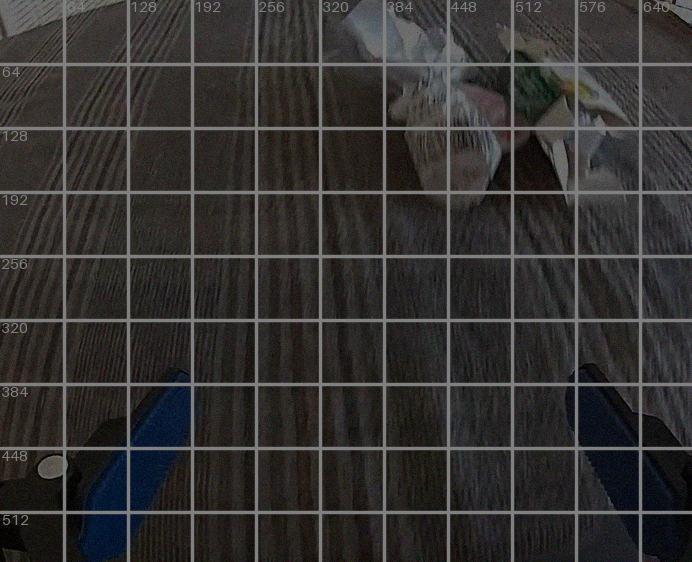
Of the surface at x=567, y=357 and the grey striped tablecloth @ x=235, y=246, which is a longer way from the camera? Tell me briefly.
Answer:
The farther one is the grey striped tablecloth @ x=235, y=246.
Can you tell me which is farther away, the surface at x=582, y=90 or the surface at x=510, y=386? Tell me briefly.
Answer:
It's the surface at x=582, y=90.
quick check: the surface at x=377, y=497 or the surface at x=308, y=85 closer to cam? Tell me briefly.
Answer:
Should be the surface at x=377, y=497.
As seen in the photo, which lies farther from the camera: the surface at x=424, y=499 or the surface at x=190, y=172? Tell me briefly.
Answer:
The surface at x=190, y=172 is the farther one.
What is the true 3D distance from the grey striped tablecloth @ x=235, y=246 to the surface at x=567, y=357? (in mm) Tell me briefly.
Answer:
140 mm or so.
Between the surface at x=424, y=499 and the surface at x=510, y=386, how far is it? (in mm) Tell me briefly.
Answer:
~50 mm
